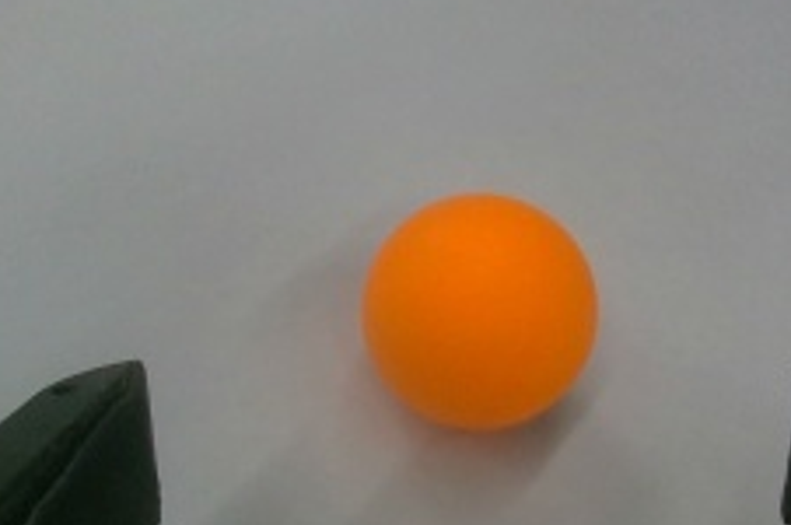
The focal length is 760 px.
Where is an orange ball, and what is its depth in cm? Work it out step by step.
Location: (481, 288)
Edge pixels: (365, 313), (596, 313)
Span in pixels = 596 - 365 = 231 px
True span ≈ 3.7 cm
Distance = focal length * true span / span in pixels = 760 * 3.7 / 231 = 12.2 cm
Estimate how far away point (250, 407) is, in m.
0.138
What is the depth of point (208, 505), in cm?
12.8
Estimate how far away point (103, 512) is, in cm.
8.0
